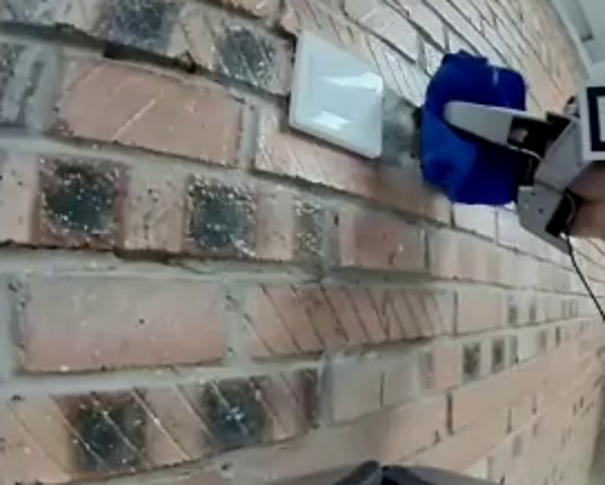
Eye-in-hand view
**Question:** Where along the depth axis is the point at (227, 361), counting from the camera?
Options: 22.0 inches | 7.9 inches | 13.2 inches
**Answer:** 7.9 inches

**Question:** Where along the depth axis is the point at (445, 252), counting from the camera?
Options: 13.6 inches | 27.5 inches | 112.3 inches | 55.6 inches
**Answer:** 13.6 inches

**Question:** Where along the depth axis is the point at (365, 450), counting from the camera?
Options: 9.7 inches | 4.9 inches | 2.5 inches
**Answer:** 9.7 inches

